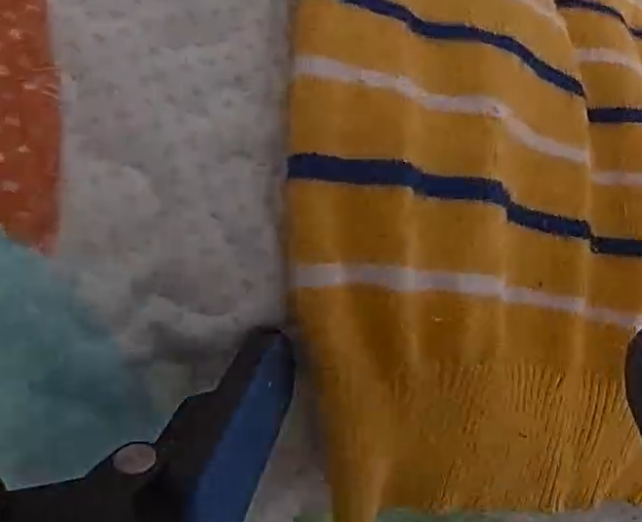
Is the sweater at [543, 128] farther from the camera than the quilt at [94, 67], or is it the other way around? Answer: the sweater
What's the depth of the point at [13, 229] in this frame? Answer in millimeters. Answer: 93 millimeters
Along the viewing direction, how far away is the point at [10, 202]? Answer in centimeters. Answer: 9.3 centimeters
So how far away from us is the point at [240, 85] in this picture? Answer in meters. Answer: 0.115 meters
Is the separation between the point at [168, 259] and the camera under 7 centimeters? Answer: no
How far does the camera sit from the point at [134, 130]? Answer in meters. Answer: 0.104 meters
